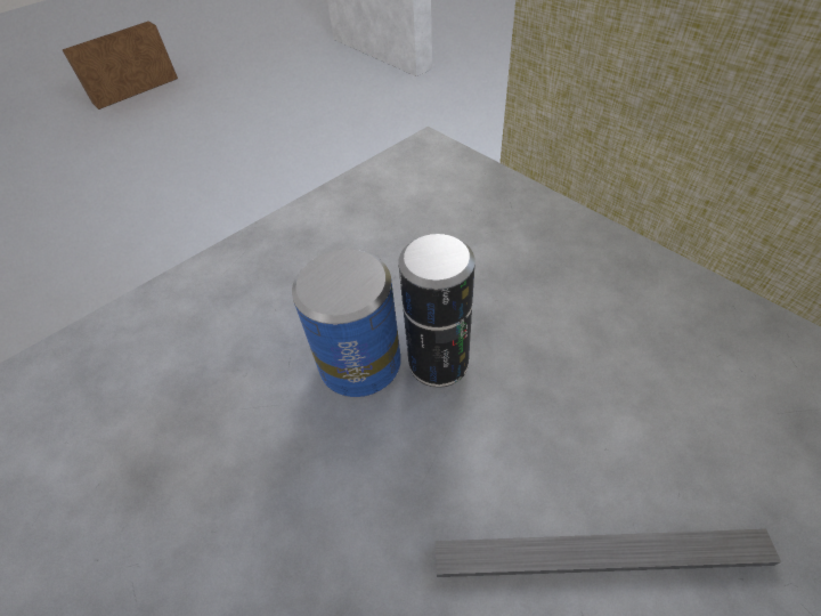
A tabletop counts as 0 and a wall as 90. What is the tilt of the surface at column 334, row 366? 90°
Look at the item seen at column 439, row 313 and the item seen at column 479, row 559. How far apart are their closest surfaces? 4.9 inches
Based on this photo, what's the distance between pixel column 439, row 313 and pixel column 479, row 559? 6.6 inches
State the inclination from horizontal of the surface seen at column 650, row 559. 0°
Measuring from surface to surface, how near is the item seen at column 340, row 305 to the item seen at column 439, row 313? 0.3 inches
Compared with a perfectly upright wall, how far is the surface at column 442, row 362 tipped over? 0°
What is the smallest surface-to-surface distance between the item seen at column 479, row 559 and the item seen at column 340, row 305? 5.1 inches
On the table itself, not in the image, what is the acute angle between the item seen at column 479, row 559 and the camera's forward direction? 87°
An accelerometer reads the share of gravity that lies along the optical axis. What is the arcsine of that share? 50°
